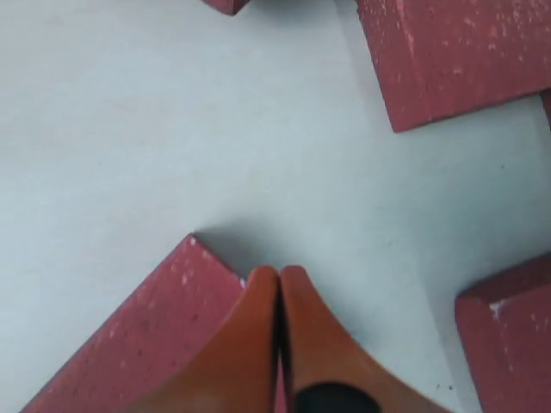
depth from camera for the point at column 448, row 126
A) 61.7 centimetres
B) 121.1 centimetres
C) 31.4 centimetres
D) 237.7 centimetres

C

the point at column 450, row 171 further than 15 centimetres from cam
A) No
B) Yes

B

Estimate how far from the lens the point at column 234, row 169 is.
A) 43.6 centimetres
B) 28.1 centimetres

B

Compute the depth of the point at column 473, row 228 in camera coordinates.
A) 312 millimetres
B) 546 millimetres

A

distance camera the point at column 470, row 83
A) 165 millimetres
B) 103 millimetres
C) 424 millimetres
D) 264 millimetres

D

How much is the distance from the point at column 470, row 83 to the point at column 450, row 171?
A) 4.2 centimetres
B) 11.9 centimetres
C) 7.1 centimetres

C

